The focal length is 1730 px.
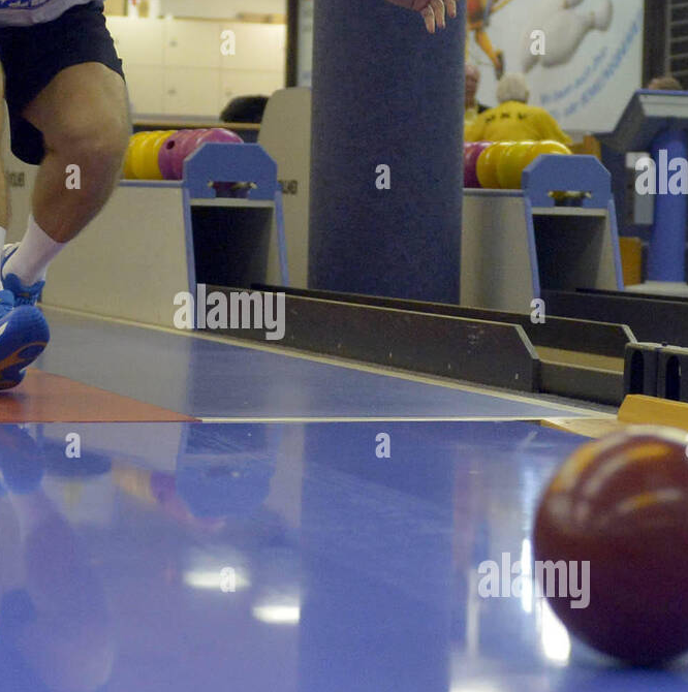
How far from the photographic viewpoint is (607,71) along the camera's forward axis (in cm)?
1450

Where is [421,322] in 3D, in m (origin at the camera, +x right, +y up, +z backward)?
(0.20, 0.06, -4.46)

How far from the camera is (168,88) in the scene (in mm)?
19250

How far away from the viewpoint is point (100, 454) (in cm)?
281

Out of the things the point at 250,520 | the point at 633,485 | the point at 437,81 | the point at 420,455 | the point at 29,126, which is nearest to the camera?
the point at 633,485

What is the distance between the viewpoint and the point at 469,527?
2.30 meters

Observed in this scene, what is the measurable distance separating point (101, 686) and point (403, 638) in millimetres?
344

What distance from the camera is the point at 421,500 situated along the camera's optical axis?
2490 millimetres

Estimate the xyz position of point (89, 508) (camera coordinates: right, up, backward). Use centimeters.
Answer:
(-35, -22, -234)

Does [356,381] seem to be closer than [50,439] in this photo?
No

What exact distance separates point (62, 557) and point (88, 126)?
64.6 inches

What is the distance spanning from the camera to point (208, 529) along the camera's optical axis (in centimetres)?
224

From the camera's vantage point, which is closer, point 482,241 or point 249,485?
point 249,485

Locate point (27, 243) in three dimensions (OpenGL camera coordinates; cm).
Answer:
(-68, 22, -369)

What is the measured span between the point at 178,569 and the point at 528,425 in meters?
1.47

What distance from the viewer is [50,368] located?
4.18 m

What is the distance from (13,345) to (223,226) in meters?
3.14

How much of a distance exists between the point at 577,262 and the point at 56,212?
313 centimetres

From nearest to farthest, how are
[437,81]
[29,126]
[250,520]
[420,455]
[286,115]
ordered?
[250,520] < [420,455] < [29,126] < [437,81] < [286,115]

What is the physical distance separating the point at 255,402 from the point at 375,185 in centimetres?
198

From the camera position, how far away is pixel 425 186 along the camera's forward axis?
18.0 feet

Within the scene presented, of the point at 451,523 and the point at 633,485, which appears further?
the point at 451,523

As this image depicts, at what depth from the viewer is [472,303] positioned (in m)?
6.01
